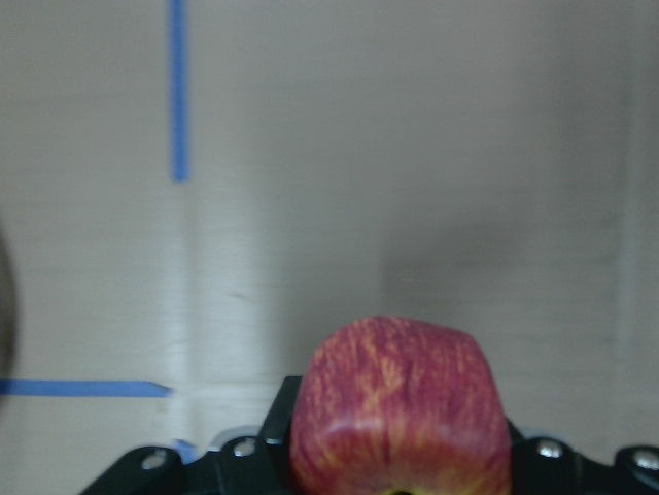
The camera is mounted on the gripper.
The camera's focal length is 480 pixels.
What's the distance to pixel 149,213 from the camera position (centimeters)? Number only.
27.9
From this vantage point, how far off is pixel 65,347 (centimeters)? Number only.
29.4
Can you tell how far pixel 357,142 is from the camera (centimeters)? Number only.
26.2
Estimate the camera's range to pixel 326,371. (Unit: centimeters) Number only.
12.5
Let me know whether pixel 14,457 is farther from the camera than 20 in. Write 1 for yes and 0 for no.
0
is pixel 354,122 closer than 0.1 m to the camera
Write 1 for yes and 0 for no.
0
